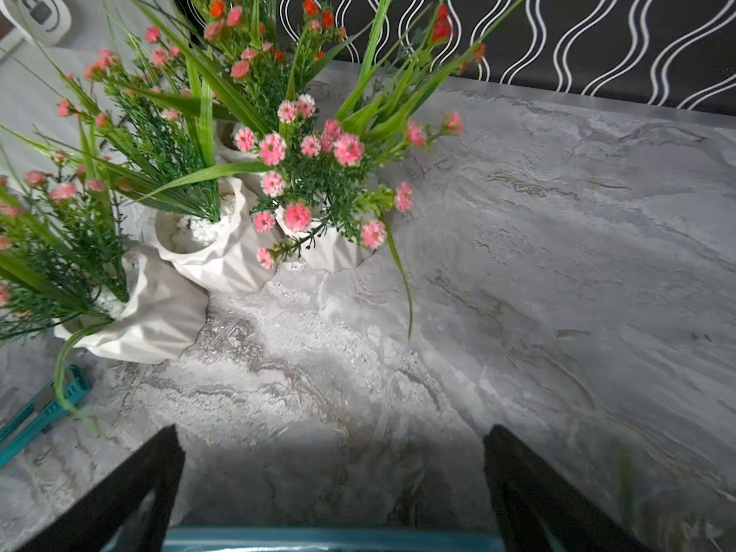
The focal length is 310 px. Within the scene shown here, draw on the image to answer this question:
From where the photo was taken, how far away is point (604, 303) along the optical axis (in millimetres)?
258

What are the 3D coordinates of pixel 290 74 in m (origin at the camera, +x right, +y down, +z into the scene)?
(-0.050, -0.119, 0.190)

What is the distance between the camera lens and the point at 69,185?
17.1 cm

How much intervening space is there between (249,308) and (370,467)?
0.533 feet

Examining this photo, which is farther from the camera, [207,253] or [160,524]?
[207,253]

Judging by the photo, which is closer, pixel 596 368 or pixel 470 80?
pixel 596 368

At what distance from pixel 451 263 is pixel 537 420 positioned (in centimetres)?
12.5

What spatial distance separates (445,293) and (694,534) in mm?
193

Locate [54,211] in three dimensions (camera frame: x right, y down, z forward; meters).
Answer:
(-0.204, -0.039, 0.180)

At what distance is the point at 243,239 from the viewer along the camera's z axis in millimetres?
235

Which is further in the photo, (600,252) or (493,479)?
(600,252)

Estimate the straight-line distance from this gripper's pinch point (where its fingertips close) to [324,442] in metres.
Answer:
0.161

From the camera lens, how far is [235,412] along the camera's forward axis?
251 mm

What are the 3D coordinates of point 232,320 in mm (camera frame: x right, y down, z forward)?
(-128, 39, 281)

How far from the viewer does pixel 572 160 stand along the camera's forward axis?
1.007 feet

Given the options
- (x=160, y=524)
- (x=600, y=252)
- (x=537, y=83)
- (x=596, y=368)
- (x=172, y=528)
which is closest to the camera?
(x=160, y=524)

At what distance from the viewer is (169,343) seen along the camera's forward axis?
0.249 meters

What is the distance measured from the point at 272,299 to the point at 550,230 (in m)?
0.254

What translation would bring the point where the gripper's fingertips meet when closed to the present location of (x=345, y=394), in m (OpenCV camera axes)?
(-0.010, 0.040, 0.154)

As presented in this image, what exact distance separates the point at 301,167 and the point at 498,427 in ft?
0.407

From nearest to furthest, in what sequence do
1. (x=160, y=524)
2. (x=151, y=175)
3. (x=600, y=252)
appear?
(x=160, y=524), (x=151, y=175), (x=600, y=252)

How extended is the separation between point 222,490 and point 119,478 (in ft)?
0.680

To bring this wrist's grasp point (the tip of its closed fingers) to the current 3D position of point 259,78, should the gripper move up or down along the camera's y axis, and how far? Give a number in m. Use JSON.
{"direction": "up", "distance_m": 0.156}

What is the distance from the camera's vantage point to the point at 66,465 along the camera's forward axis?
246mm

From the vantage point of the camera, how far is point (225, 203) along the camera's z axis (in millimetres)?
259

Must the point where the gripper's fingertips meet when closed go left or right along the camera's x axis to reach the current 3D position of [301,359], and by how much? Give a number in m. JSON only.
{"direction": "left", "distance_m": 0.050}

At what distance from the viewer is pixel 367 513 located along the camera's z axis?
0.722 ft
